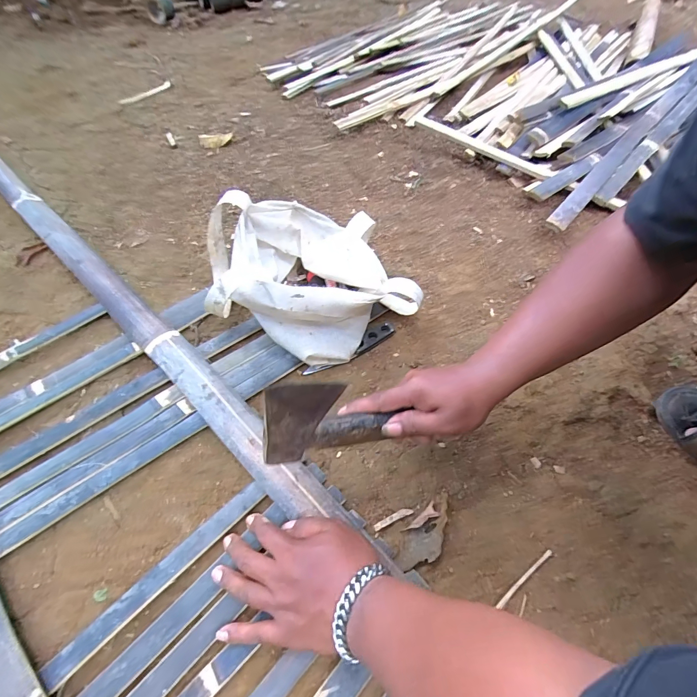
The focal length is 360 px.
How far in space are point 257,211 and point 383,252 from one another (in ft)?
0.827

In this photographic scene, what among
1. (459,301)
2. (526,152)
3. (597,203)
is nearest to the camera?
(459,301)

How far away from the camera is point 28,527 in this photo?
1.301 ft

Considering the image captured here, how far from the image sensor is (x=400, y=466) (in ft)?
1.466

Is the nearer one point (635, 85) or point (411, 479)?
point (411, 479)

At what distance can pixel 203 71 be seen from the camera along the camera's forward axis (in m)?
1.192

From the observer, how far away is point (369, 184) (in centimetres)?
78.9

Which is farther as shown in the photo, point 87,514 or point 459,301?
point 459,301

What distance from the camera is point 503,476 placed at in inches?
17.55

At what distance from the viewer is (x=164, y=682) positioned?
32.5cm

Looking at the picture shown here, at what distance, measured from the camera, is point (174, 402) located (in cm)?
47.9

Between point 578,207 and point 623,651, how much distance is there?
26.68 inches

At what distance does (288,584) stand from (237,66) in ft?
5.162

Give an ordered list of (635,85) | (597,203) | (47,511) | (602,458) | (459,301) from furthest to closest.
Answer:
(635,85), (597,203), (459,301), (602,458), (47,511)

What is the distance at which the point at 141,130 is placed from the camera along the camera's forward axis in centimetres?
95.9

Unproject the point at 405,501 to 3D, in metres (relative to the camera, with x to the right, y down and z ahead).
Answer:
(0.067, 0.180, 0.427)

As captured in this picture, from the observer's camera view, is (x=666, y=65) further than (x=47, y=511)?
Yes

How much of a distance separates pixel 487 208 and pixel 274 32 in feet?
4.436

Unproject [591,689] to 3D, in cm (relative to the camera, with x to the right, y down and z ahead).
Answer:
(9.6, 13.5, 14.4)

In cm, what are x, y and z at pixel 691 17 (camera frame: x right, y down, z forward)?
(134.3, -129.5, 141.9)

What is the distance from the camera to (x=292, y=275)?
626 millimetres

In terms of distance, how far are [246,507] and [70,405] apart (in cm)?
29.0

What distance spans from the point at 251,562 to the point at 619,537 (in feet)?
1.320
